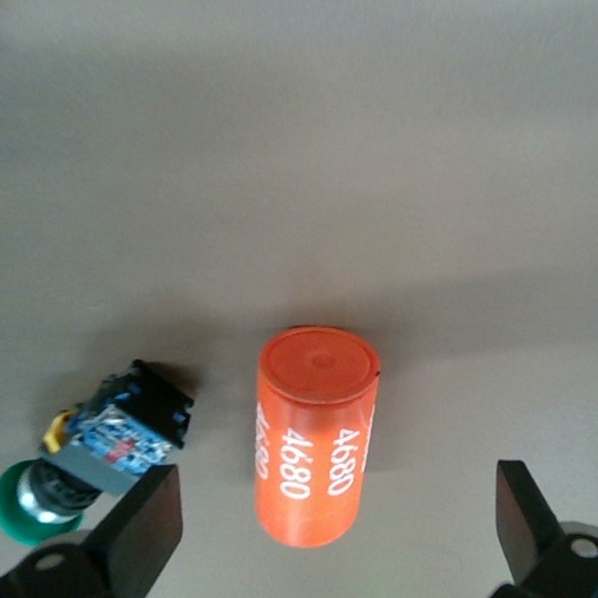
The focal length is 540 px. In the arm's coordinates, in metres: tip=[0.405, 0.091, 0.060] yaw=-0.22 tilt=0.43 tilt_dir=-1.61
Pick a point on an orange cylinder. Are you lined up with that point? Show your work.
Orange cylinder: at (317, 375)
Spot straight below the gripper: (338, 407)
Error right in the picture ~ -0.007 m
Error up in the picture ~ 0.005 m
Picture right, in the arm's axes = (cos(yaw), sin(yaw)) = (cos(-0.22), sin(-0.22)) = (0.976, -0.218)
Picture up, in the arm's axes = (-sin(yaw), cos(yaw)) = (0.218, 0.976)
Move = error right * picture right + error up * picture up = -0.007 * (0.976, -0.218) + 0.005 * (0.218, 0.976) = (-0.006, 0.006) m
Target = tip + move = (0.405, 0.091) + (-0.006, 0.006) = (0.399, 0.097) m
Length of the move = sqrt((-0.006)**2 + 0.006**2) = 0.008 m
Lined up (within 0.02 m)? 0.008 < 0.02, so yes
